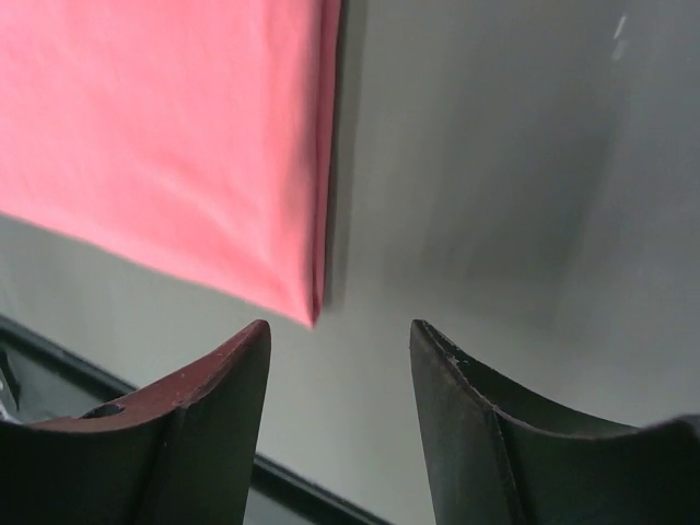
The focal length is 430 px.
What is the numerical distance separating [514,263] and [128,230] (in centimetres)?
18.3

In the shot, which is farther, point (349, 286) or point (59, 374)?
point (59, 374)

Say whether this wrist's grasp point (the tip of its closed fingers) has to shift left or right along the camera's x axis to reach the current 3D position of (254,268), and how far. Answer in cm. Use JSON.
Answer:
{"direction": "left", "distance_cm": 3.8}

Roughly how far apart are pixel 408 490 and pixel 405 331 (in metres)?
0.100

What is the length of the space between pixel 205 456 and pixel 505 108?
0.400 ft

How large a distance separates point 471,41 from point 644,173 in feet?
0.204

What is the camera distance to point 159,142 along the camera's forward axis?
0.179m

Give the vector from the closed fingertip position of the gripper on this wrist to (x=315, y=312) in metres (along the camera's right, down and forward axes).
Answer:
(-0.011, -0.001, 0.041)

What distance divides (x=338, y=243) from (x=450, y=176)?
5.4 cm

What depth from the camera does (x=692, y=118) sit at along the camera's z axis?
0.110 meters

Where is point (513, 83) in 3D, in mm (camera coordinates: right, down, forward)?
(48, -55, 125)

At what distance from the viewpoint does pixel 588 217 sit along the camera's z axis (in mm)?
131

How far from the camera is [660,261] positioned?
0.416ft

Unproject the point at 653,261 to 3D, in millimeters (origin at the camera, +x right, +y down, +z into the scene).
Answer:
(92, -2, 128)

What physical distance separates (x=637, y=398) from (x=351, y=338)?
0.111 meters

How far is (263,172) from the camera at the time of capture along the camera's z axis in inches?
6.47

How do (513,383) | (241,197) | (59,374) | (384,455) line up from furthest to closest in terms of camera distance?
(59,374) → (384,455) → (241,197) → (513,383)

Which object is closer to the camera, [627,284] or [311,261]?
[627,284]

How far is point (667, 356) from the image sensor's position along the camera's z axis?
0.137 m

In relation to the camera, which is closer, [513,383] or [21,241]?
[513,383]

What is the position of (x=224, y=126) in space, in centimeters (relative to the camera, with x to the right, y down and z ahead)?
(-4.7, -5.4, 16.2)

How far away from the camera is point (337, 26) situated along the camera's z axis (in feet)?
0.442

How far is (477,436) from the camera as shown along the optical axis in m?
0.075

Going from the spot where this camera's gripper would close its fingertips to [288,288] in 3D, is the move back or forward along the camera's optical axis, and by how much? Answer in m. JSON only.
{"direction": "forward", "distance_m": 0.038}

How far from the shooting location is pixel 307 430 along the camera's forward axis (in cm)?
24.1

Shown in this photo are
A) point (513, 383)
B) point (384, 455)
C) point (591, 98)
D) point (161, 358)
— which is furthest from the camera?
point (161, 358)

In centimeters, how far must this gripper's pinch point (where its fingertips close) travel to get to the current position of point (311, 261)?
3.8
